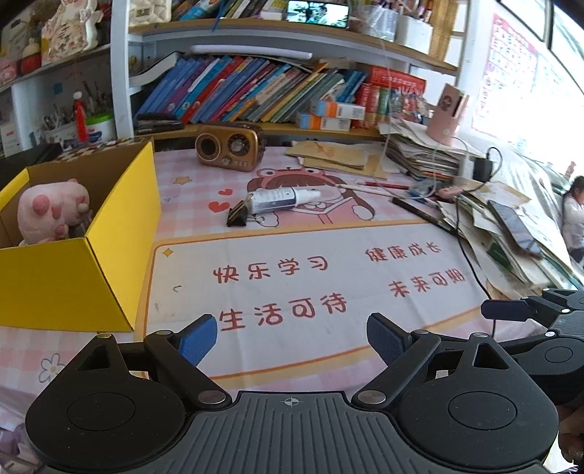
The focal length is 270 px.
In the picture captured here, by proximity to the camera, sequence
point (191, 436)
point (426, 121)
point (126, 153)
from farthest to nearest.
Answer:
1. point (426, 121)
2. point (126, 153)
3. point (191, 436)

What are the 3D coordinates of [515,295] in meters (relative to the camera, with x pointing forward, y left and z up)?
(0.297, -0.326, -0.064)

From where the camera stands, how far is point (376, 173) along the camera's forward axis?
56.9cm

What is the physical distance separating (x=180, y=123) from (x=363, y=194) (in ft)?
1.592

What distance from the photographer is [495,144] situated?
42.39 inches

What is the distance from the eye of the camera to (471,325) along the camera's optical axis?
274 mm

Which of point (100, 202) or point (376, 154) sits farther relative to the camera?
point (376, 154)

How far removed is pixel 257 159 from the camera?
49.6 centimetres

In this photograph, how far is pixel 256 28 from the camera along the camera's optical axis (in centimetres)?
48.2

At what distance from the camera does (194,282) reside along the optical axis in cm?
28.7

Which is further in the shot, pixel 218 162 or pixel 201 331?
pixel 218 162

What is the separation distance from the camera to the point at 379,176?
1.836 feet

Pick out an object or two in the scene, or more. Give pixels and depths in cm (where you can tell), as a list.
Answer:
- brown retro radio [228,146]: 48.1 cm
- printed mat [310,284]: 30.4 cm
- black binder clip [239,215]: 36.4 cm
- white spray bottle [283,199]: 39.4 cm
- pink plush toy [51,210]
- yellow cardboard box [77,277]: 16.7 cm

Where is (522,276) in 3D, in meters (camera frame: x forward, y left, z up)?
(0.302, -0.347, -0.037)

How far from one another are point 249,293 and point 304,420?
23.8 cm

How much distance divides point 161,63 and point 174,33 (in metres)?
0.100

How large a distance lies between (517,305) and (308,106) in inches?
27.23

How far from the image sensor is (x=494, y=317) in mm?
191
